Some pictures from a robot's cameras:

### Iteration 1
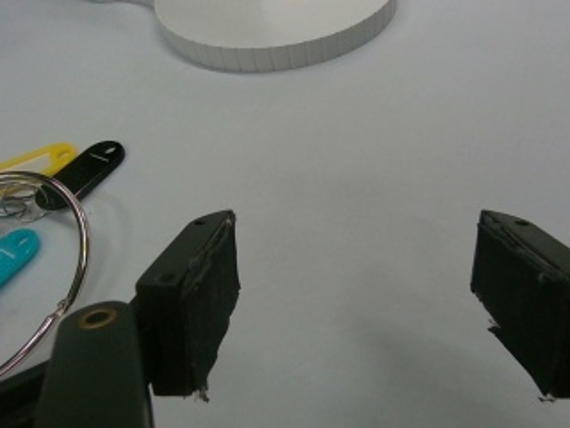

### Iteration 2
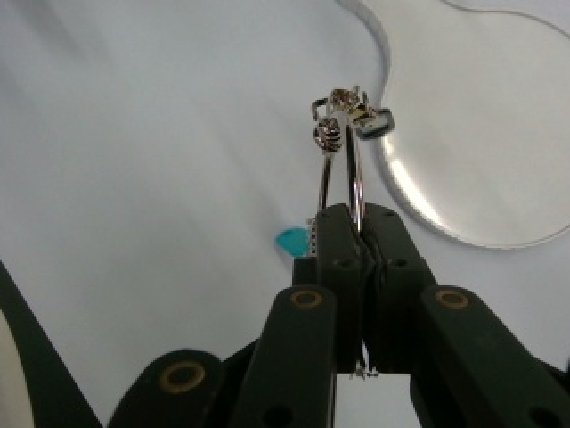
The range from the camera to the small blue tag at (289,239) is 27.1 cm.
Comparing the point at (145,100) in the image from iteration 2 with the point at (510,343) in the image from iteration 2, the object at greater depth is the point at (145,100) in the image from iteration 2.
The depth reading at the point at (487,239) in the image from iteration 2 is 25.0 cm.
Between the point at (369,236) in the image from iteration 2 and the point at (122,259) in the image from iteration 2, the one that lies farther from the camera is the point at (122,259) in the image from iteration 2.
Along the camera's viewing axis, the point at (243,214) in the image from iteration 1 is 17.5 cm out.
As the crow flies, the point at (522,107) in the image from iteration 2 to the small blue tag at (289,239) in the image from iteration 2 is 18.7 cm.
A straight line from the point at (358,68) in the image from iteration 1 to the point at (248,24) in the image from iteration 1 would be 7.7 cm long.
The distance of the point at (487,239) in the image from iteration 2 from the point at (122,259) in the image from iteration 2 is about 25.2 cm.
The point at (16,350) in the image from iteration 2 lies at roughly 28.9 cm from the camera.
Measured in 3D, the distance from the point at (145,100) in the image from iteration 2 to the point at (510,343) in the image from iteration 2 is 28.5 cm.
